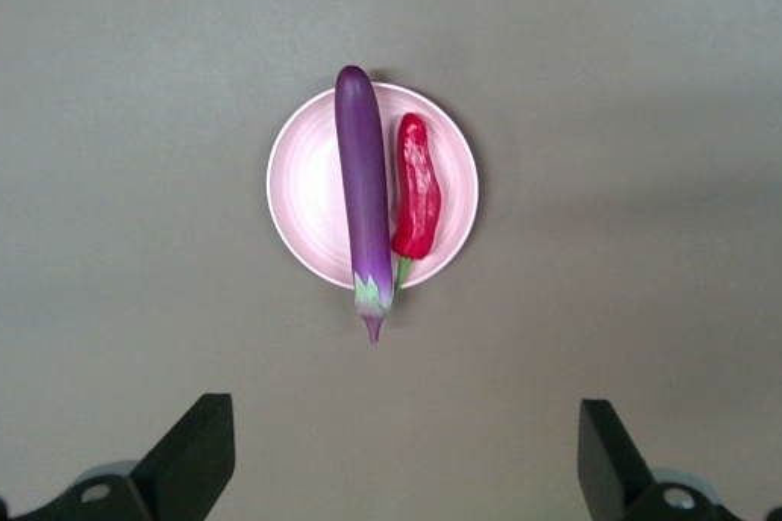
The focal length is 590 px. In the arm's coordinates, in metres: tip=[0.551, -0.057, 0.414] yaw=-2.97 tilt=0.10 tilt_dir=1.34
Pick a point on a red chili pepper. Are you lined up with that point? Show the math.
Red chili pepper: at (420, 199)
Going straight down, the gripper lands at: (450, 200)
Error right in the picture ≈ -0.026 m
Error up in the picture ≈ 0.009 m
Picture right, in the arm's axes = (cos(yaw), sin(yaw)) = (cos(-2.97), sin(-2.97)) = (-0.985, -0.171)
Picture up, in the arm's axes = (-sin(yaw), cos(yaw)) = (0.171, -0.985)
Move = error right · picture right + error up · picture up = -0.026 · (-0.985, -0.171) + 0.009 · (0.171, -0.985) = (0.027, -0.004) m
Target = tip + move = (0.551, -0.057) + (0.027, -0.004) = (0.578, -0.061) m
Length of the move = √(0.027² + (-0.004)²) = 0.027 m
Lined up (within 0.02 m)? 0.027 ≥ 0.02, so no
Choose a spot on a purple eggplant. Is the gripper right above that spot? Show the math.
Purple eggplant: at (356, 108)
Going straight down, the gripper lands at: (450, 200)
Error right in the picture ≈ -0.076 m
Error up in the picture ≈ 0.089 m
Picture right, in the arm's axes = (cos(yaw), sin(yaw)) = (cos(-2.97), sin(-2.97)) = (-0.985, -0.171)
Picture up, in the arm's axes = (-sin(yaw), cos(yaw)) = (0.171, -0.985)
Move = error right · picture right + error up · picture up = -0.076 · (-0.985, -0.171) + 0.089 · (0.171, -0.985) = (0.090, -0.075) m
Target = tip + move = (0.551, -0.057) + (0.090, -0.075) = (0.641, -0.132) m
Length of the move = √(0.090² + (-0.075)²) = 0.117 m
Lined up (within 0.02 m)? 0.117 ≥ 0.02, so no
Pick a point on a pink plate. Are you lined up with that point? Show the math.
Pink plate: at (306, 199)
Going straight down, the gripper lands at: (450, 200)
Error right in the picture ≈ -0.138 m
Error up in the picture ≈ 0.004 m
Picture right, in the arm's axes = (cos(yaw), sin(yaw)) = (cos(-2.97), sin(-2.97)) = (-0.985, -0.171)
Picture up, in the arm's axes = (-sin(yaw), cos(yaw)) = (0.171, -0.985)
Move = error right · picture right + error up · picture up = -0.138 · (-0.985, -0.171) + 0.004 · (0.171, -0.985) = (0.137, 0.020) m
Target = tip + move = (0.551, -0.057) + (0.137, 0.020) = (0.688, -0.037) m
Length of the move = √(0.137² + 0.020²) = 0.138 m
Lined up (within 0.02 m)? 0.138 ≥ 0.02, so no
